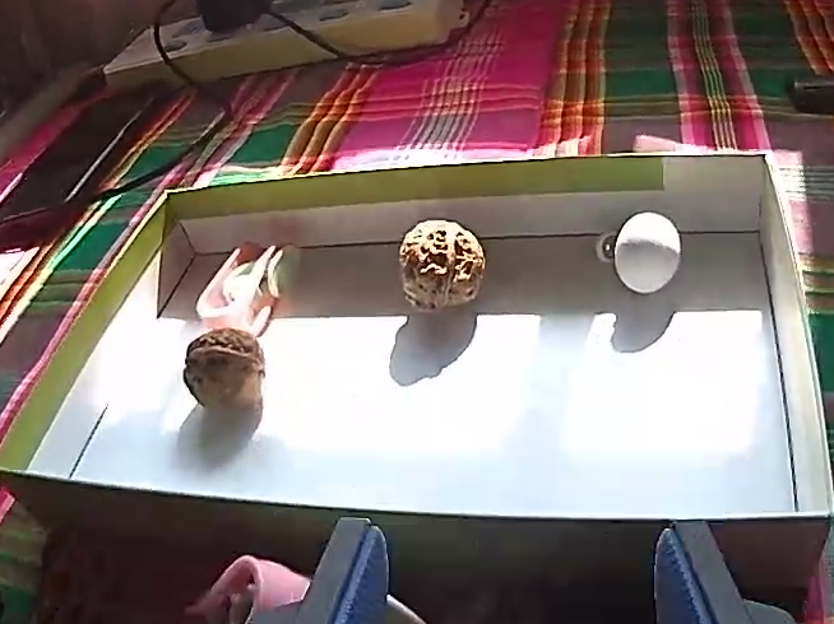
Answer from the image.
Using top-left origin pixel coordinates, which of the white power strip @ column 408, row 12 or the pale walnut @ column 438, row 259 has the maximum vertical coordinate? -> the pale walnut
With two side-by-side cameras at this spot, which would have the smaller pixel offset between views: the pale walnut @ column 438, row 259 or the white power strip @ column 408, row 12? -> the white power strip
